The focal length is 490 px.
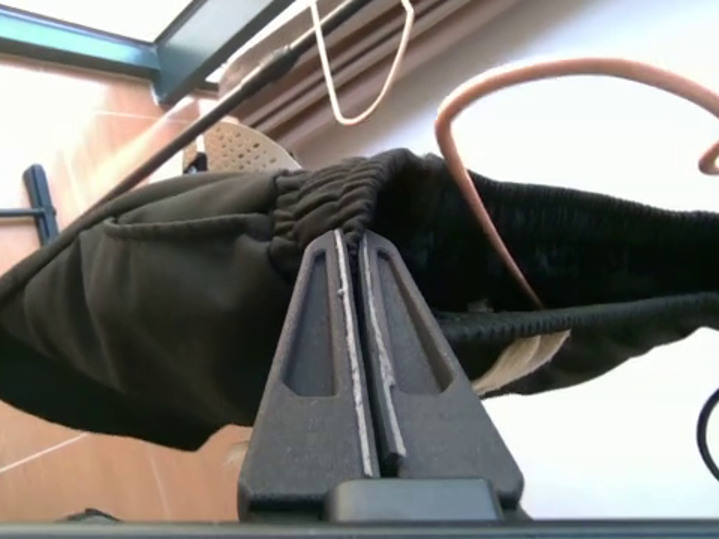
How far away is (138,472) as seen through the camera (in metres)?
1.084

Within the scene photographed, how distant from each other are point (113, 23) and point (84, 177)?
50.6cm

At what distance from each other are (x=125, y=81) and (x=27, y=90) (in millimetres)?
305

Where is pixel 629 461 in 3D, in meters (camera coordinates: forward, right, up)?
(1.287, 0.679, -0.487)

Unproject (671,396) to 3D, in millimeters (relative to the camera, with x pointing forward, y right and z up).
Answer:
(1225, 741, -302)

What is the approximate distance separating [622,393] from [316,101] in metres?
1.206

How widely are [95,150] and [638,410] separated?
1549 millimetres

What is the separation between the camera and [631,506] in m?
1.301

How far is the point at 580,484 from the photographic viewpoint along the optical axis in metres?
1.357

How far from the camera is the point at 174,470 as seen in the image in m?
1.160

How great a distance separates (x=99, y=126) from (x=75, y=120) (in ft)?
0.212

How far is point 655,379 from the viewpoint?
1238 millimetres

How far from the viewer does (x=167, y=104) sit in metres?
1.469

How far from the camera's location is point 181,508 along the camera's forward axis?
1.149 metres

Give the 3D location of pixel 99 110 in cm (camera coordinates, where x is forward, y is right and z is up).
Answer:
(129.1, -72.4, 44.6)

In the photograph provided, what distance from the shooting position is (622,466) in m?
1.299

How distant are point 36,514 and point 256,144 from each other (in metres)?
1.008

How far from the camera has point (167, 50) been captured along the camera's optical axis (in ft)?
4.743
